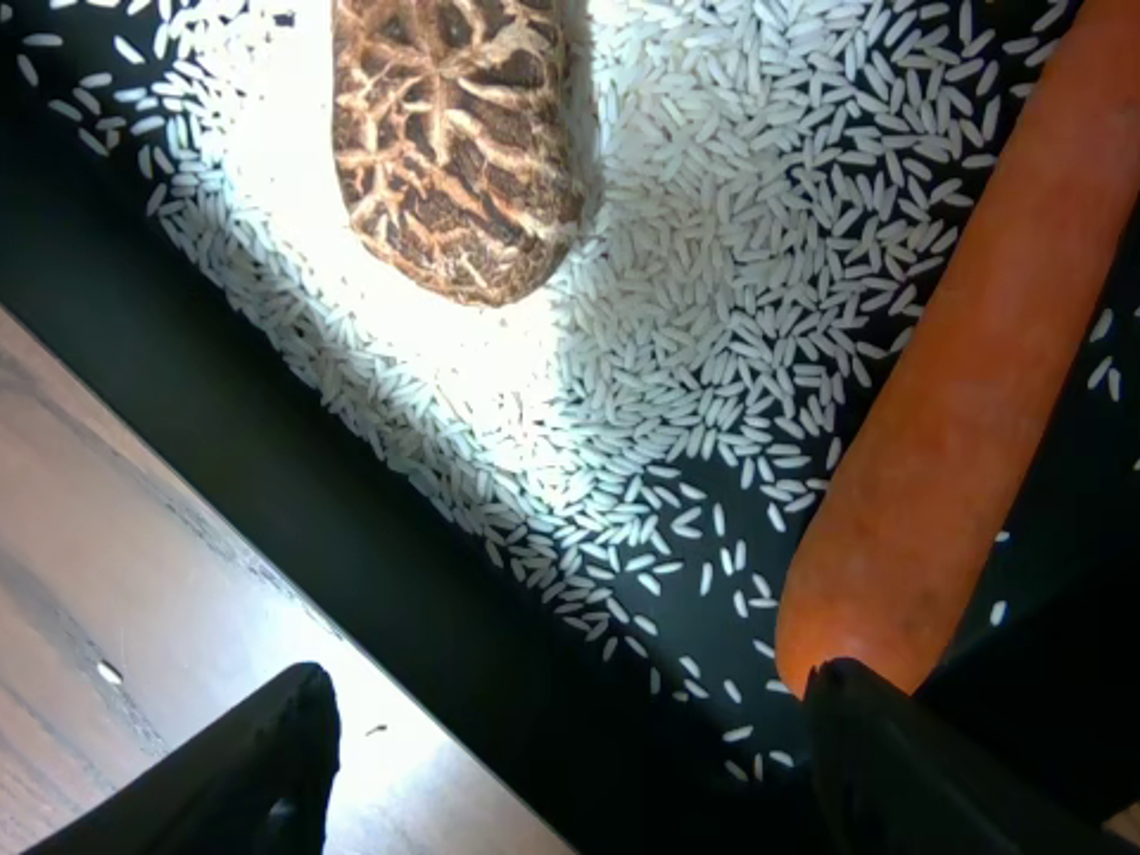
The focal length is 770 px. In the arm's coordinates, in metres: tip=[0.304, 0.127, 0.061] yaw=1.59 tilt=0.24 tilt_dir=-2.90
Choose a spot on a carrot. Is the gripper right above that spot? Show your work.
Carrot: pixel (903, 530)
Where the gripper would land: (586, 516)
Gap right in the picture ≈ 0.055 m
Gap up in the picture ≈ 0.008 m
Picture right, in the arm's axes = (cos(yaw), sin(yaw)) = (cos(1.59), sin(1.59)) = (-0.019, 1.000)
Picture up, in the arm's axes = (-sin(yaw), cos(yaw)) = (-1.000, -0.019)
Move = gap right * picture right + gap up * picture up = 0.055 * (-0.019, 1.000) + 0.008 * (-1.000, -0.019) = (-0.009, 0.055) m
New position = tip + move = (0.304, 0.127) + (-0.009, 0.055) = (0.295, 0.182) m
Distance to move = sqrt((-0.009)^2 + 0.055^2) = 0.056 m
Lined up (within 0.02 m)? 0.056 >= 0.02, so no
